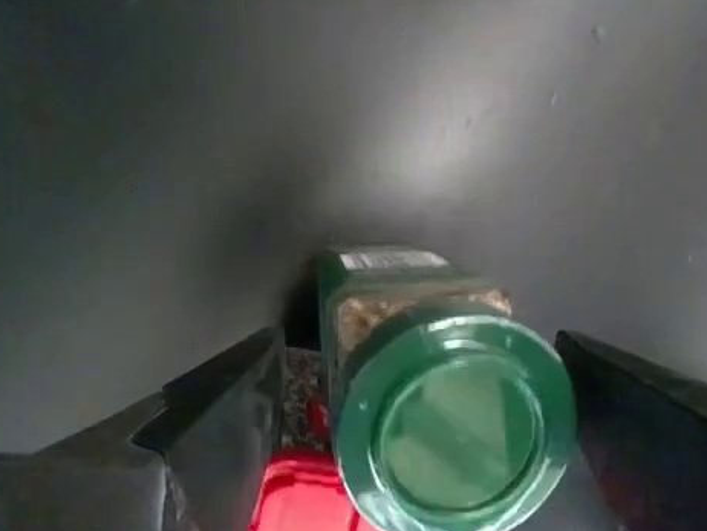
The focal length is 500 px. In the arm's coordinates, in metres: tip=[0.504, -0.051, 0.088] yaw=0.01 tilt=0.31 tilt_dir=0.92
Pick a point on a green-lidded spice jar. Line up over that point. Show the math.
Green-lidded spice jar: at (450, 387)
Spot straight below the gripper: (428, 350)
Gap right in the picture ≈ -0.003 m
Gap up in the picture ≈ 0.000 m
Picture right, in the arm's axes = (cos(yaw), sin(yaw)) = (cos(0.01), sin(0.01)) = (1.000, 0.010)
Picture up, in the arm's axes = (-sin(yaw), cos(yaw)) = (-0.010, 1.000)
Move = gap right · picture right + gap up · picture up = -0.003 · (1.000, 0.010) + 0.000 · (-0.010, 1.000) = (-0.003, 0.000) m
New position = tip + move = (0.504, -0.051) + (-0.003, 0.000) = (0.501, -0.051) m
Length of the move = √((-0.003)² + 0.000²) = 0.003 m
Lined up before the move (within 0.02 m)? 0.003 < 0.02, so yes
